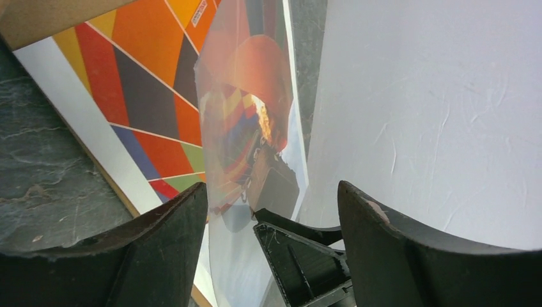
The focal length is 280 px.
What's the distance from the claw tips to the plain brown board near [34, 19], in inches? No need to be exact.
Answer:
5
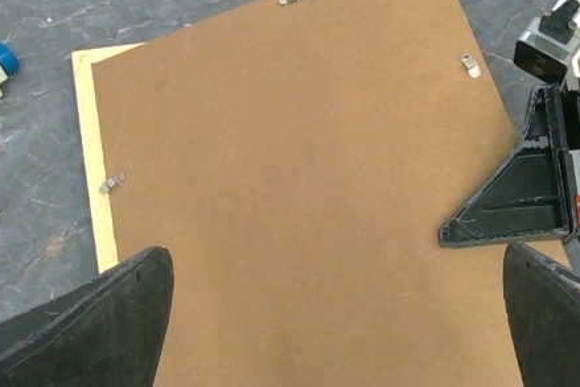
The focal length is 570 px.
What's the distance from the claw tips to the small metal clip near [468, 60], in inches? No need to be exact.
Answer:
12
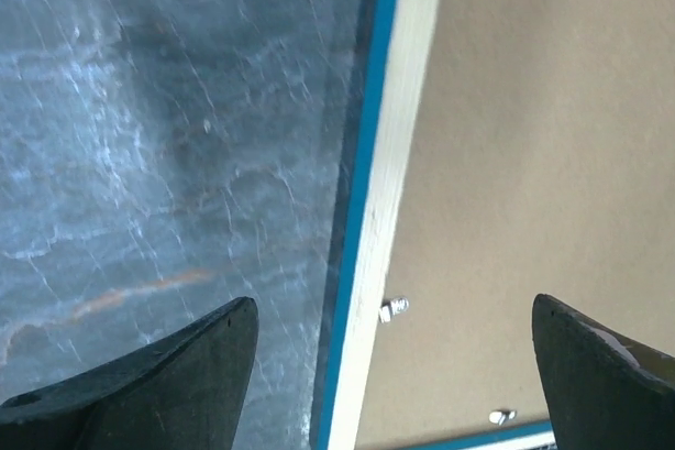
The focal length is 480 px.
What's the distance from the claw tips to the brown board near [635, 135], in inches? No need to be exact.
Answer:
7
